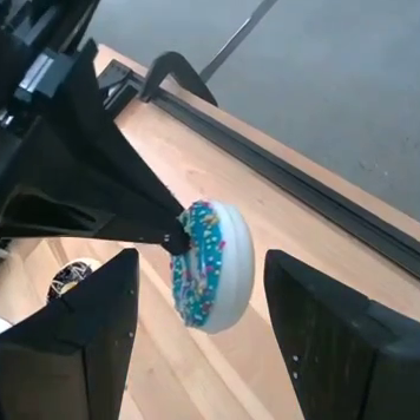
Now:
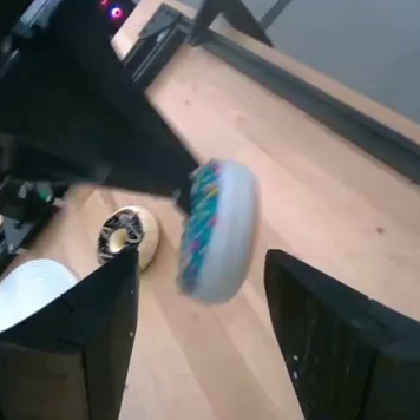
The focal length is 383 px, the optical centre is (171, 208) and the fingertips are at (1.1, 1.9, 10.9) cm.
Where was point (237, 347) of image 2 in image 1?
[194, 402]
